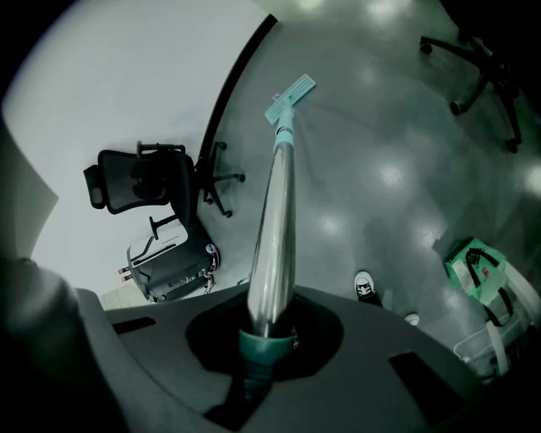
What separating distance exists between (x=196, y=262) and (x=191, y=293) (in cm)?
109.0

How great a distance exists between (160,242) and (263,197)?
138.7 cm

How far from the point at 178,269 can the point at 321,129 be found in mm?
1788

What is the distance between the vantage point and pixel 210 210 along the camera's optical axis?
1.41m

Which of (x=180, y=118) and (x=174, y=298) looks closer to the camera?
(x=180, y=118)

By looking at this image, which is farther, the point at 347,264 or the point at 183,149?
the point at 183,149

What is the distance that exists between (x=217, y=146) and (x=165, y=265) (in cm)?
138.4

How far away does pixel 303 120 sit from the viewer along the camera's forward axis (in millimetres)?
593

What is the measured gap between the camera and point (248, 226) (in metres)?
1.06

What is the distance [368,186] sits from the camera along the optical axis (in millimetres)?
498

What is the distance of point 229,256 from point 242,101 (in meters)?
1.52

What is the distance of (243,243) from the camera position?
1182mm

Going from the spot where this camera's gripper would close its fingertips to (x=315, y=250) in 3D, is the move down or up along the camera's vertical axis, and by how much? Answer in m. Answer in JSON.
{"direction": "down", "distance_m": 0.151}

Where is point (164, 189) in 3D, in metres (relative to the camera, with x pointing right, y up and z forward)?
(-0.955, 0.253, 0.928)

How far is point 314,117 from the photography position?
1.821 feet

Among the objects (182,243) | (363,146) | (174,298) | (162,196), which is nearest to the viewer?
(363,146)

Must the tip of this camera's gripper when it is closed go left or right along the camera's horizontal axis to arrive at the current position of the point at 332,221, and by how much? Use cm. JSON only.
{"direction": "right", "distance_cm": 33.3}

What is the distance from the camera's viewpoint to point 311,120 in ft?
1.86

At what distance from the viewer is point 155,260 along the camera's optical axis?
1.09 meters

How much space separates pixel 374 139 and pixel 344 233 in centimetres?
48.0

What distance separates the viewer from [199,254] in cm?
142.7

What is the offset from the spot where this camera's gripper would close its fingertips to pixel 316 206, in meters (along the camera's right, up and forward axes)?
(0.255, 0.112, 0.574)

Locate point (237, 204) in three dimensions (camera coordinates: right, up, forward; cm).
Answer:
(-30.2, 11.5, 109.1)

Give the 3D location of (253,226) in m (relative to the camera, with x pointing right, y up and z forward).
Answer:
(-0.151, -0.072, 1.031)

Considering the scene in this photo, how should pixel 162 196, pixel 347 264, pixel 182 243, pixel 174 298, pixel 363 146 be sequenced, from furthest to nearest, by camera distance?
1. pixel 174 298
2. pixel 182 243
3. pixel 162 196
4. pixel 347 264
5. pixel 363 146

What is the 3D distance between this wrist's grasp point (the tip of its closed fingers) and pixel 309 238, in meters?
0.69
